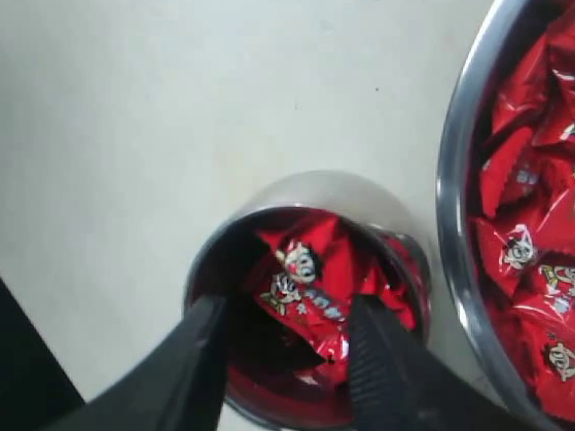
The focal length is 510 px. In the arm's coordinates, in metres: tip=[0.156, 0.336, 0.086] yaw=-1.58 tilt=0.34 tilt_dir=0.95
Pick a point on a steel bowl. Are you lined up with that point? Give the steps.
Steel bowl: pixel (517, 16)
Spot straight below the gripper: (310, 297)
Offset right in the picture: about 0.052 m
Offset up in the picture: about 0.080 m
Picture right, in the arm's axes = (cos(yaw), sin(yaw)) = (cos(-1.58), sin(-1.58)) = (-0.009, -1.000)
Picture up, in the arm's axes = (-sin(yaw), cos(yaw)) = (1.000, -0.009)
Move = offset right * picture right + offset up * picture up = 0.052 * (-0.009, -1.000) + 0.080 * (1.000, -0.009) = (0.080, -0.053) m
Target = tip + move = (0.156, 0.336) + (0.080, -0.053) = (0.236, 0.283) m
Distance to move = sqrt(0.080^2 + (-0.053)^2) = 0.096 m
Lined up (within 0.02 m)? 0.096 >= 0.02, so no
